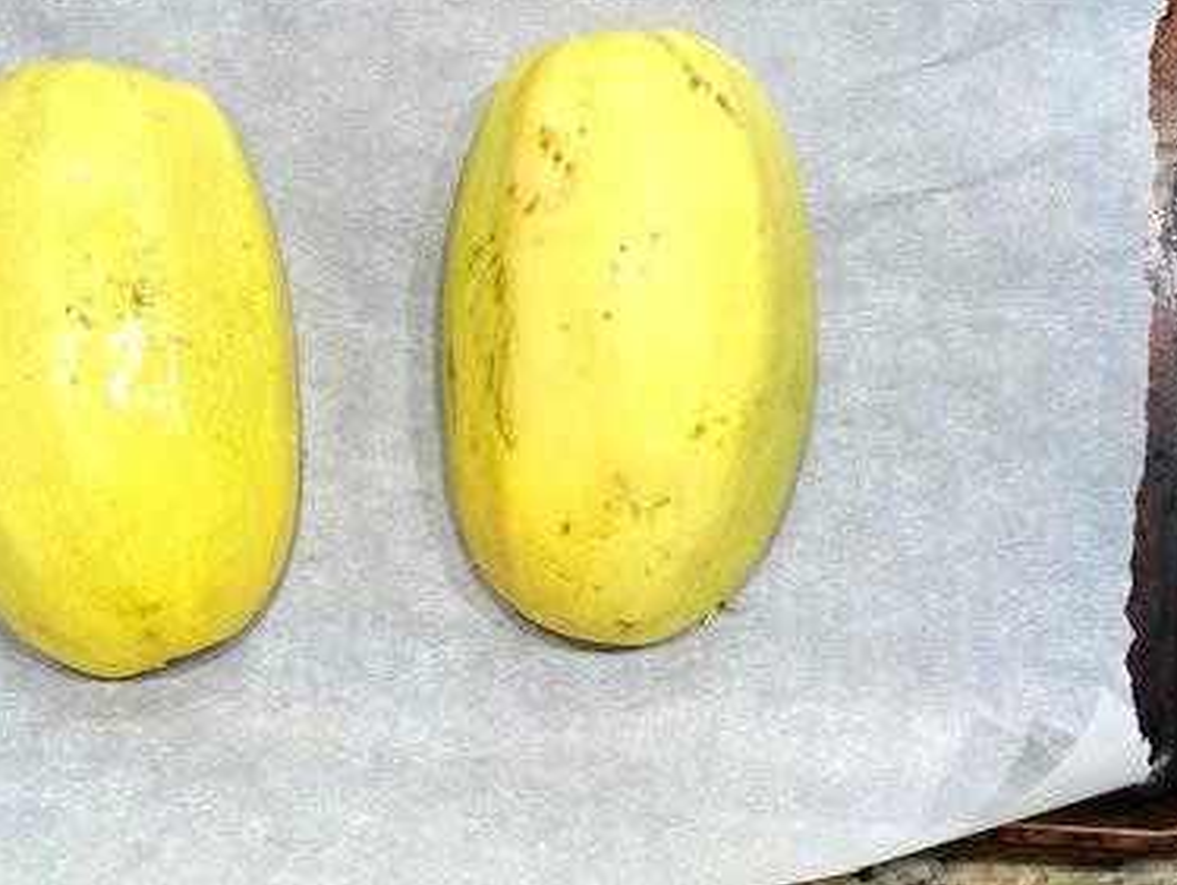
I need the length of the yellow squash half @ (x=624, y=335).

about 168 millimeters

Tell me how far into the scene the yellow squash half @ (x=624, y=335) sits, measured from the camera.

about 793 millimeters

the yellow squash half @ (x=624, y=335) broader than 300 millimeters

no

